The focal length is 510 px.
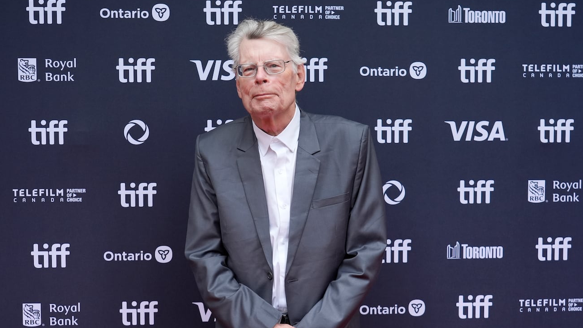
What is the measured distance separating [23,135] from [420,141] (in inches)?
76.9

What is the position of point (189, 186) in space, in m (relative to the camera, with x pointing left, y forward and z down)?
(0.50, 2.51, 0.11)

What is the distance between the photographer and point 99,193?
8.15 ft

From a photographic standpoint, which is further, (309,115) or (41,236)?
(41,236)

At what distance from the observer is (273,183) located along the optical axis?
1840 millimetres

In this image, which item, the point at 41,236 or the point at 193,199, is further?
the point at 41,236

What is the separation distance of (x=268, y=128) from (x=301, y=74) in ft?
0.77

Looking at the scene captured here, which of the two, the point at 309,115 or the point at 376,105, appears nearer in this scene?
the point at 309,115

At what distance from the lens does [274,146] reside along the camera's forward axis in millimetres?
1852

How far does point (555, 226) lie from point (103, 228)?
227 cm

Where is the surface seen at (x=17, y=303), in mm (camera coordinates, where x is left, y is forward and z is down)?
(1352, 2490, 689)

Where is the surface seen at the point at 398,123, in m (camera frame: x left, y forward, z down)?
(-0.53, 2.55, -0.20)

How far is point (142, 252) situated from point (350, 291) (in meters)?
1.21

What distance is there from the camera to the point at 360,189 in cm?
182

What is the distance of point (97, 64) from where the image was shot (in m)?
2.45

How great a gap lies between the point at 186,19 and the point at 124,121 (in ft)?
1.91

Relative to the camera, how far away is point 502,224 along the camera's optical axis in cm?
260

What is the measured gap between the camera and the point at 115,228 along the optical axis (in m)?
2.50

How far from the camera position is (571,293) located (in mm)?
2655

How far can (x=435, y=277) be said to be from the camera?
260 centimetres

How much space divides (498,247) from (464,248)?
17cm
